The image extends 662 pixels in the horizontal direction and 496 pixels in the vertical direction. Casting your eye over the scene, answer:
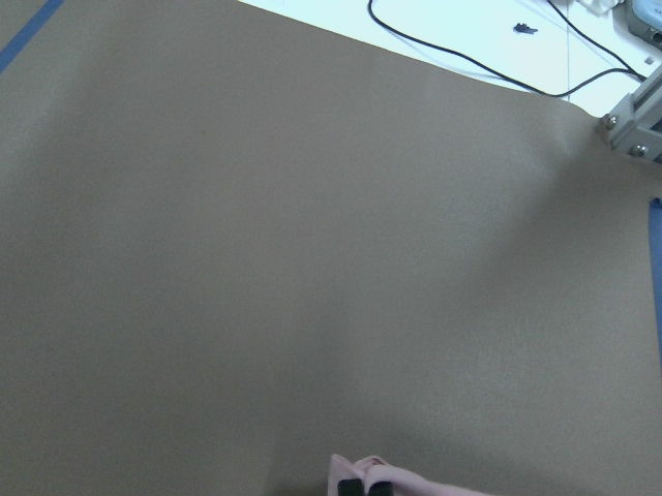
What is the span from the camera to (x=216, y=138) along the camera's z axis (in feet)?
0.89

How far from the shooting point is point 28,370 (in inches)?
7.78

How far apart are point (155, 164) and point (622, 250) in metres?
0.27

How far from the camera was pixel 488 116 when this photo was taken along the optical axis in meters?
0.32

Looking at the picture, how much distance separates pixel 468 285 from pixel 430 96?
0.14 meters

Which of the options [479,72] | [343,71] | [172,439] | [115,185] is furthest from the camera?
[479,72]

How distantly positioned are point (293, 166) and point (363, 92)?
0.258ft

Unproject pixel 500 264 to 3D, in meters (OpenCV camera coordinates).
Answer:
(0.093, 0.007, 0.265)

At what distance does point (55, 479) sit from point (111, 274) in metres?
0.09

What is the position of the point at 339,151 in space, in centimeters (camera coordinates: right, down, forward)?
(0.5, -5.9, 28.3)

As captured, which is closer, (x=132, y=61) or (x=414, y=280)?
(x=414, y=280)

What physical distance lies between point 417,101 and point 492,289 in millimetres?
135

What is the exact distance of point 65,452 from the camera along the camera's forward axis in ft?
0.61

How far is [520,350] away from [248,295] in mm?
139

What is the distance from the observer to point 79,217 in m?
0.23

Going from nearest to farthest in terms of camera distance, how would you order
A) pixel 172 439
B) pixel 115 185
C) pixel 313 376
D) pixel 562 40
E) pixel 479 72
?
pixel 172 439 < pixel 313 376 < pixel 115 185 < pixel 479 72 < pixel 562 40

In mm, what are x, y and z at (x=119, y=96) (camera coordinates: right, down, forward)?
(-120, -88, 273)

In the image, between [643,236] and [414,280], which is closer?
[414,280]

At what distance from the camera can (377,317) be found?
23.7 centimetres

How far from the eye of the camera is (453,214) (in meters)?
0.28

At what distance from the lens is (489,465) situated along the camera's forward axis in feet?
0.70

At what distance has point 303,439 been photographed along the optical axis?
0.20 meters

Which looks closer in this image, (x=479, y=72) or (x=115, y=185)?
(x=115, y=185)
